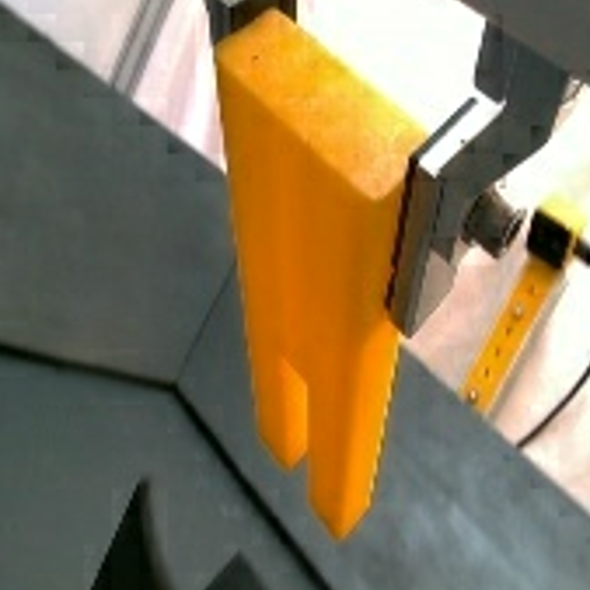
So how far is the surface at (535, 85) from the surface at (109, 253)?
Just about 44.7 cm.
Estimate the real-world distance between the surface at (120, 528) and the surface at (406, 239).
My estimate is 17.5 cm.
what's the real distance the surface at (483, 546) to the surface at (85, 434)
About 31.6 cm apart.
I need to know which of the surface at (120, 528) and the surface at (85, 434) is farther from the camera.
That's the surface at (85, 434).
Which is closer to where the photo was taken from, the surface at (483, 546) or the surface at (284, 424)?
The surface at (284, 424), it seems.
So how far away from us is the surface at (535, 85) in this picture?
Roughly 9.1 cm.
